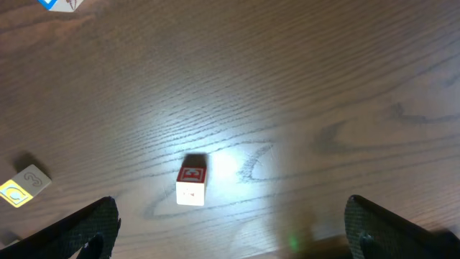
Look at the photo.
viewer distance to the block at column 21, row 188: 25.1 cm.
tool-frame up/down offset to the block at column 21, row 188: Down 9.2 cm.
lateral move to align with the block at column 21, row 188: Left 22.5 cm.
